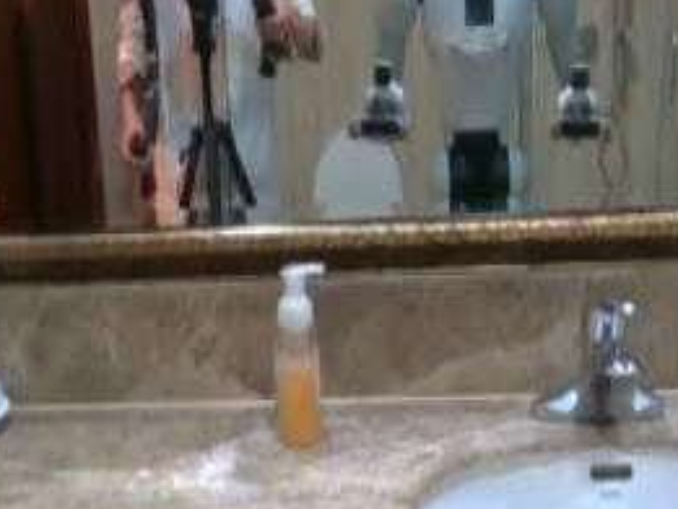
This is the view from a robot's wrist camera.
<question>I want the depth gap: how far behind pixel (211, 266) is pixel (344, 42)? Answer in cm. Tell me briefly.</question>
<answer>About 208.0 centimetres further away.</answer>
<question>If I'm looking through this camera, how far away is pixel (536, 354)? Answer in cm. Tell me briefly.</question>
<answer>About 103.6 centimetres.</answer>
<question>Is distance camera to pixel (328, 328) smaller than 70 centimetres? True or false?</question>
<answer>false</answer>
<question>Range to pixel (185, 429)? Answer in cm. Answer in a sentence.</question>
<answer>Its depth is about 98.3 centimetres.</answer>
